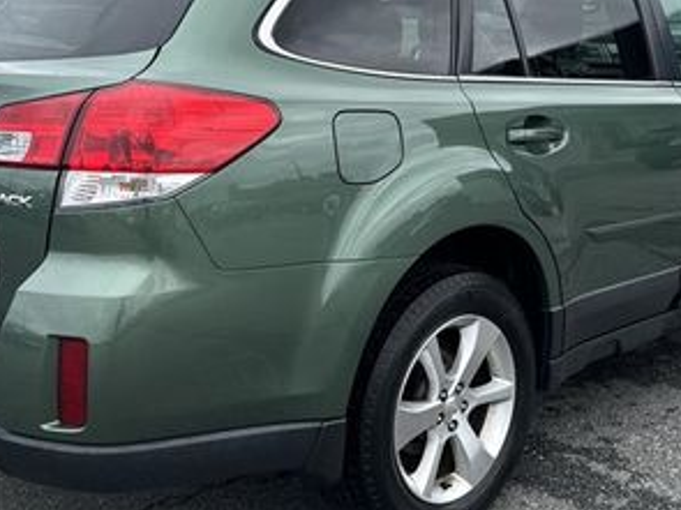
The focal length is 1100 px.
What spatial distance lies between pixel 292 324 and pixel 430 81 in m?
0.79

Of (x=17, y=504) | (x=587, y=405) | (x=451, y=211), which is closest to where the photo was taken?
(x=451, y=211)

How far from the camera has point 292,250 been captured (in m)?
2.51

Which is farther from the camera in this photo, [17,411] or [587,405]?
[587,405]

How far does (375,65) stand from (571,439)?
1668mm

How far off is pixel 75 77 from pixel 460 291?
113cm

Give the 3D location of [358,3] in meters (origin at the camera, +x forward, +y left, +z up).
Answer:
(2.85, -0.05, 0.65)

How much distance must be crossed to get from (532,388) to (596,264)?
453 mm

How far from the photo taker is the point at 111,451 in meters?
2.41

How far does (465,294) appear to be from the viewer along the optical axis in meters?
2.93

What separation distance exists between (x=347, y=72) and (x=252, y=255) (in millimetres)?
556

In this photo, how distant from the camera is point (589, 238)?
11.0ft

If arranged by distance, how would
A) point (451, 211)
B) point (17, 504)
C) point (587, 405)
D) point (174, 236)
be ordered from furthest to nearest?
point (587, 405)
point (17, 504)
point (451, 211)
point (174, 236)

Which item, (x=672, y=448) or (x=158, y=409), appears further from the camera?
(x=672, y=448)

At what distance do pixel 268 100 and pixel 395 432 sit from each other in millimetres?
933

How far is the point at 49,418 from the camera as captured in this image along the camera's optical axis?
93.5 inches

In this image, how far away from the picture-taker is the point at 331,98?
8.57 feet

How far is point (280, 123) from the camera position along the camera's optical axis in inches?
98.4

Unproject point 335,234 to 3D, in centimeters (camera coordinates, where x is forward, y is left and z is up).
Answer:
(258, 1, 5)

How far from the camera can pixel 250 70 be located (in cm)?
252

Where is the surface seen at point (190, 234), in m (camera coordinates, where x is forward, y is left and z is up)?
(2.37, 0.32, 0.04)

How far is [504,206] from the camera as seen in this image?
2.99 meters

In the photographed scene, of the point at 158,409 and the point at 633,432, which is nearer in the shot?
the point at 158,409
